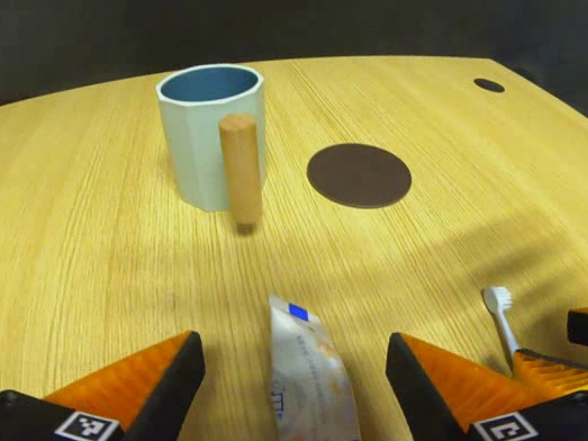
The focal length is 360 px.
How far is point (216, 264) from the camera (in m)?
0.24
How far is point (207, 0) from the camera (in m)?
0.45
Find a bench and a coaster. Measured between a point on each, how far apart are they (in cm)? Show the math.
Bench: pixel (18, 249), depth ≈ 24.1 cm
Coaster: pixel (359, 174), depth ≈ 31.3 cm
Offset in the image plane ≈ 30.1 cm
Depth offset = 31.3 - 24.1 = 7.2 cm
Total distance = √(offset in the image plane² + depth offset²) = √(30.1² + 7.2²) = 30.9 cm
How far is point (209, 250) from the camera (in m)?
0.25
